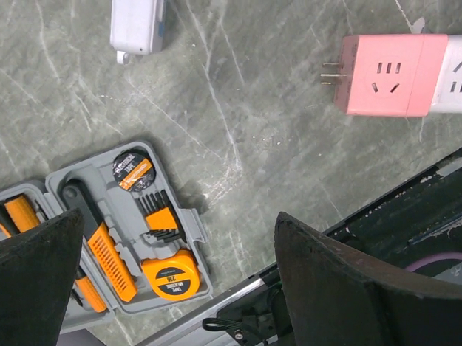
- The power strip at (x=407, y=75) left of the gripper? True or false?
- False.
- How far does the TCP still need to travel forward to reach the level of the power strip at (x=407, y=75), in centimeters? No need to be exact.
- 13 cm.
